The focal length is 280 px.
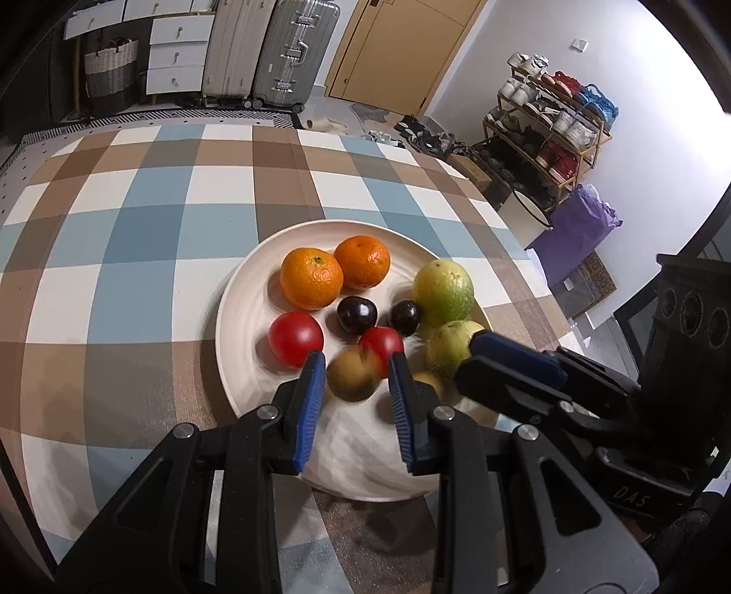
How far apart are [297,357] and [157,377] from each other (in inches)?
3.69

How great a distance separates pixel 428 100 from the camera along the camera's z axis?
2523 millimetres

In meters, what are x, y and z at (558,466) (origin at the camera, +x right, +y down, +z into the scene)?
(0.052, 0.047, 0.048)

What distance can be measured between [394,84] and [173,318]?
304.1 cm

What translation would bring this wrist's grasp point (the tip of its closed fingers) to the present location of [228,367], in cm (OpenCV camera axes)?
(-7.2, 1.0, 1.0)

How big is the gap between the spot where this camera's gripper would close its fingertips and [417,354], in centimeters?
9.8

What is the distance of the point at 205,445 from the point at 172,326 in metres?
0.128

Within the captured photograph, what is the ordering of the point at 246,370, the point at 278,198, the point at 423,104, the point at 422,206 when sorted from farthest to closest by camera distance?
the point at 423,104 > the point at 422,206 > the point at 278,198 > the point at 246,370

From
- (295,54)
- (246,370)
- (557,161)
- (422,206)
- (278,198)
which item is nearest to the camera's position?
(246,370)

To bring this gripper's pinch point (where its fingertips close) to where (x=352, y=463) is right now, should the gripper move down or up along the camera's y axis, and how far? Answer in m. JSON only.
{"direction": "down", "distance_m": 0.071}

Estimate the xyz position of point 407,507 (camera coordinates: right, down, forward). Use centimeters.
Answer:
(3.3, 14.6, 14.2)

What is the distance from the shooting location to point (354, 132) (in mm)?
1778

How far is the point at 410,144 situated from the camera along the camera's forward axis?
1820mm

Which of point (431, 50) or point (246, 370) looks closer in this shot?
point (246, 370)

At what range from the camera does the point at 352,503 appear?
13.5 centimetres

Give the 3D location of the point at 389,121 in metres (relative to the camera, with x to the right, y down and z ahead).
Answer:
(0.299, -1.549, 2.300)

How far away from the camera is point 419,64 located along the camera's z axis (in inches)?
85.22

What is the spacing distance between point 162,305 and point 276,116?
180.8cm

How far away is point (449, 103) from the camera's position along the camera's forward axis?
2368mm

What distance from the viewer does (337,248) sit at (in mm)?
219

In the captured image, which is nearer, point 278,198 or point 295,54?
point 278,198

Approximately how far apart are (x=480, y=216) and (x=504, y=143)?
1608mm

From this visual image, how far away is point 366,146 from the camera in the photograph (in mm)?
426

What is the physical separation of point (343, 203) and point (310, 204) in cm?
4.1

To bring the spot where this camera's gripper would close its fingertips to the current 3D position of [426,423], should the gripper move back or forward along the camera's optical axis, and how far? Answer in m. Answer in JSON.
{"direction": "back", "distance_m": 0.056}

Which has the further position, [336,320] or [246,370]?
[336,320]

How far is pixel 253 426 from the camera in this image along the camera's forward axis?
0.226ft
